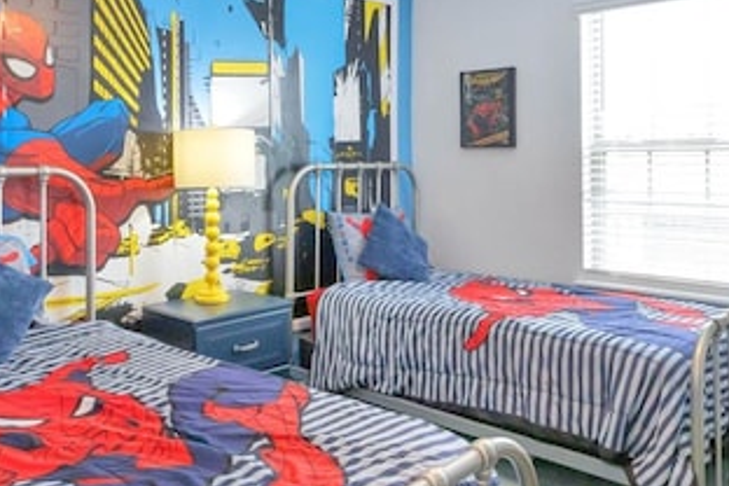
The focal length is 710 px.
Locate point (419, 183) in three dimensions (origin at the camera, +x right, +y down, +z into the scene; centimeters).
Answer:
(36, -41, 469)

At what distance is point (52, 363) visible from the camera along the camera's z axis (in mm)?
2308

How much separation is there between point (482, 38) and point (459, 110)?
0.47 meters

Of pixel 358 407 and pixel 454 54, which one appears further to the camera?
pixel 454 54

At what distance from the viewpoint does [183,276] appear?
348 cm

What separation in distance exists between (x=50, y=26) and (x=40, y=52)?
12 centimetres

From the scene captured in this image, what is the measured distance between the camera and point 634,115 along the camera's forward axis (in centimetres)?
372

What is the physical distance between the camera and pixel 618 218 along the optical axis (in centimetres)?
384

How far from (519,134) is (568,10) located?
758mm

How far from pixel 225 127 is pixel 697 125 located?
236cm

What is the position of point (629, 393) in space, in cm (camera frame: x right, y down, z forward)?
(94, 52, 262)

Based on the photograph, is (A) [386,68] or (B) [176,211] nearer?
(B) [176,211]

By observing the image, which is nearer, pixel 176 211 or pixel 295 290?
pixel 176 211

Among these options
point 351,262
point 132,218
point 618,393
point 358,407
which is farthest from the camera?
point 351,262

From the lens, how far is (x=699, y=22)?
3.43 meters

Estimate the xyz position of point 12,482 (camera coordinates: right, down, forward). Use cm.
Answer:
(-70, 47, 151)

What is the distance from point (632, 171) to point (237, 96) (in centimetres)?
212

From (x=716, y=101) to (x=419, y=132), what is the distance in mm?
1828

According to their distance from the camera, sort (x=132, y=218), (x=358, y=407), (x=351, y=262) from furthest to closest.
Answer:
(x=351, y=262)
(x=132, y=218)
(x=358, y=407)

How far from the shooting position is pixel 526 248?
13.8ft

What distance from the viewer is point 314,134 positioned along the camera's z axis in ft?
13.3

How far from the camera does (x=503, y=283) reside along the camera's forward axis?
3738 mm

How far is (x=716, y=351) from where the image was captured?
259cm
